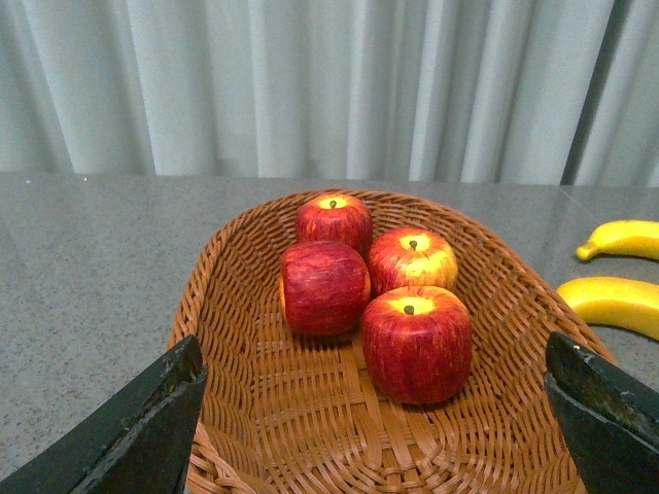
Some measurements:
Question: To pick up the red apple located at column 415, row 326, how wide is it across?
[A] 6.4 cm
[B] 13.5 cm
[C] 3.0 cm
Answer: A

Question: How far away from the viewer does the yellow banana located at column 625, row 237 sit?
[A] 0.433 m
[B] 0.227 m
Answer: A

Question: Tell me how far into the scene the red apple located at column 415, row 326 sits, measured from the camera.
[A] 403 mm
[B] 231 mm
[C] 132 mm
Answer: B

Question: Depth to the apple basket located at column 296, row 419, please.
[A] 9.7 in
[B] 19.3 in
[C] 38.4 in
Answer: A

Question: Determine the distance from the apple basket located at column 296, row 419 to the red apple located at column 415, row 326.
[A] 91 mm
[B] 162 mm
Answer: A

